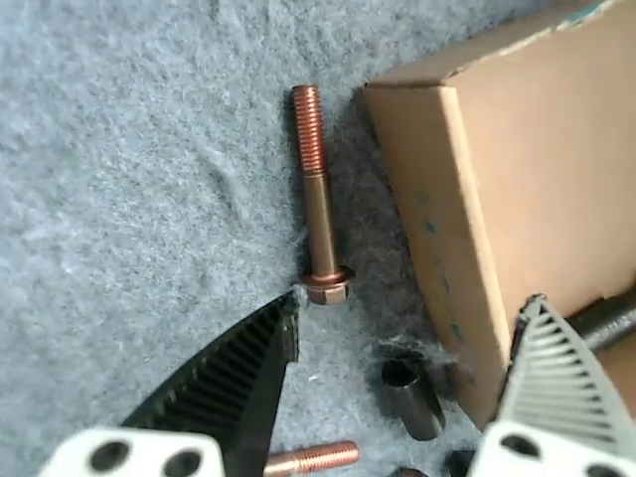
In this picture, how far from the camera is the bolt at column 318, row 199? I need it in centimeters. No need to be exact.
15 cm
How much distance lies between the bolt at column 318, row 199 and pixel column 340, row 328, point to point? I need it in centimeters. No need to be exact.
6 cm
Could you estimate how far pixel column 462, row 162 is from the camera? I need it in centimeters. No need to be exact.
11 cm
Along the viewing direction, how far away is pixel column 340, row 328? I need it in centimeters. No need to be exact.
18 cm
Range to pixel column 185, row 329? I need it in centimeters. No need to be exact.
16 cm
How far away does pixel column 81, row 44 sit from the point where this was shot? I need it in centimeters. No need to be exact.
13 cm
